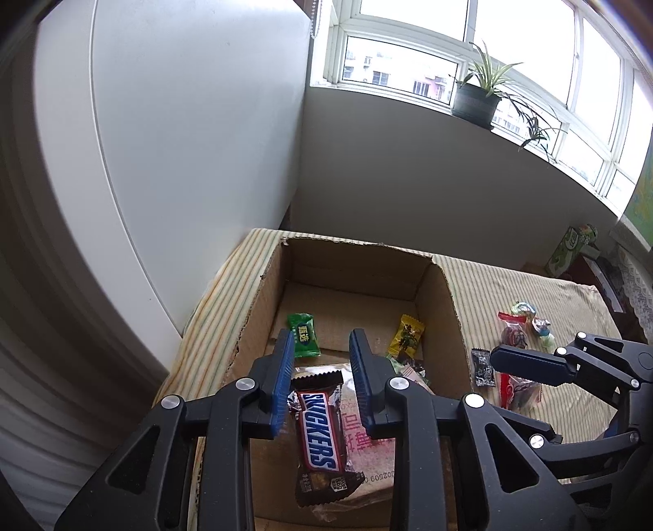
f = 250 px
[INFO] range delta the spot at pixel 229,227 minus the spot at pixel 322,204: -474 mm
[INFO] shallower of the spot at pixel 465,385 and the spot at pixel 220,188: the spot at pixel 465,385
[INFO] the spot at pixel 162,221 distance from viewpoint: 160 mm
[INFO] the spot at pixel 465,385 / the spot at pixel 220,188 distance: 301 mm
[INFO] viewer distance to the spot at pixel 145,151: 120 mm
